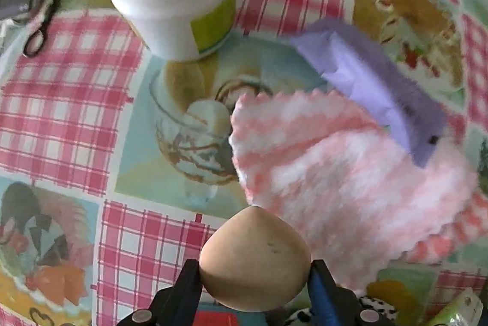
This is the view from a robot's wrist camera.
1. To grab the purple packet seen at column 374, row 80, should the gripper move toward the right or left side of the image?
right
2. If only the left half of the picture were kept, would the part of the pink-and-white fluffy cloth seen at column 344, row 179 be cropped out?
yes
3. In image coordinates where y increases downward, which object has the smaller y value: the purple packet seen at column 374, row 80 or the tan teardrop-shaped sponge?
the purple packet
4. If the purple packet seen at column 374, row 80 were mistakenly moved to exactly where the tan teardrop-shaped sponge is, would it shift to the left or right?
left
